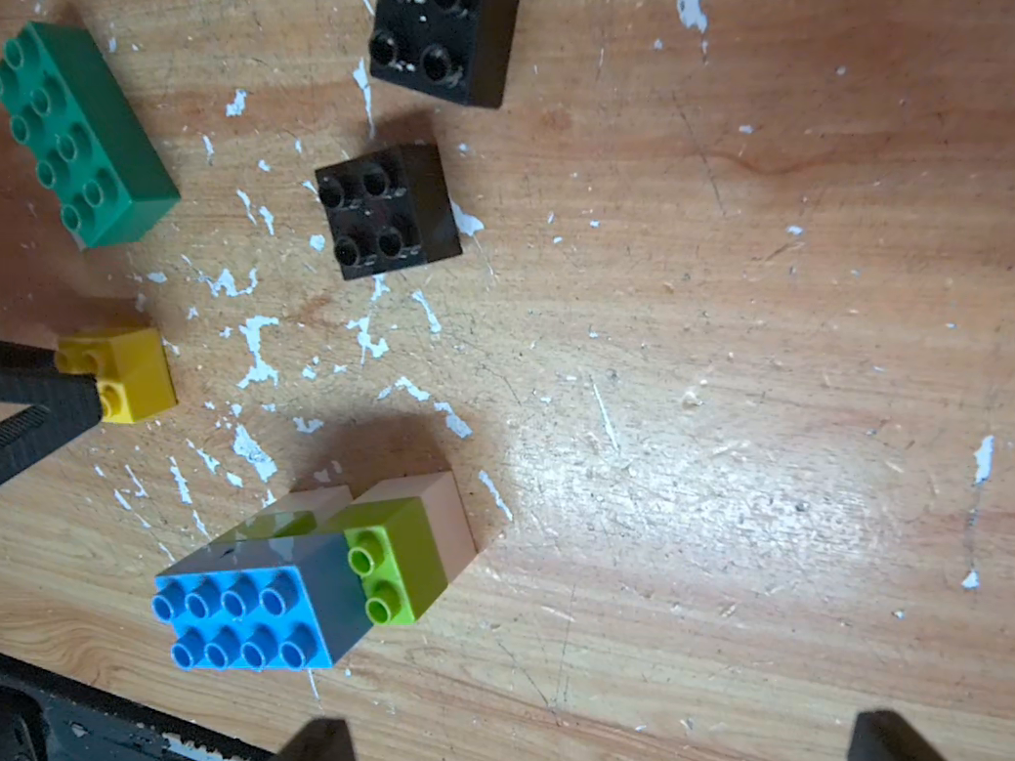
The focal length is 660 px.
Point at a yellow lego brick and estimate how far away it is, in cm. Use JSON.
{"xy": [123, 356], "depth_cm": 25.5}
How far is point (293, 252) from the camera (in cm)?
23.2
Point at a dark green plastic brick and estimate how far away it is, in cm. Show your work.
Pixel: (51, 83)
Endpoints: (36, 157), (129, 105)
Span in pixels = √((129 − 36)² + (157 − 105)²) = 107 px
Physical span ≈ 3.6 cm
Depth = focal length × physical span ÷ span in pixels = 660 × 3.6 ÷ 107 = 22.2 cm
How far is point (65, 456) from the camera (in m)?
0.31
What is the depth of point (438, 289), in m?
0.22
